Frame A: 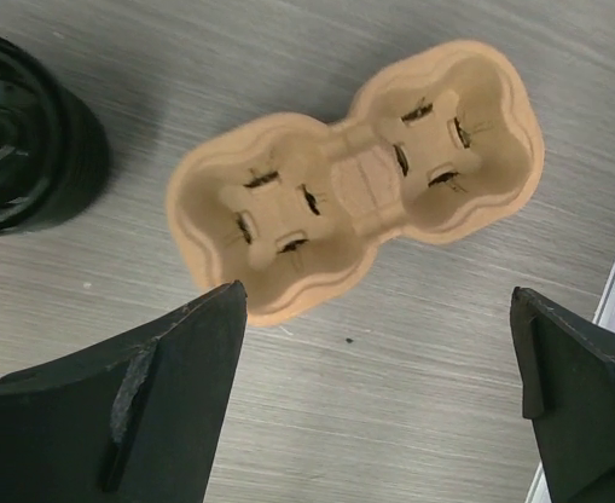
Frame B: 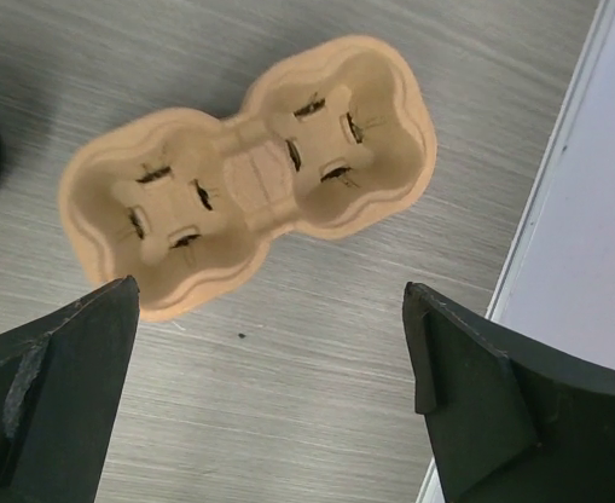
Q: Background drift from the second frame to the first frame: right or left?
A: Right
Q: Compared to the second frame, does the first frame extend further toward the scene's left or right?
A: Left
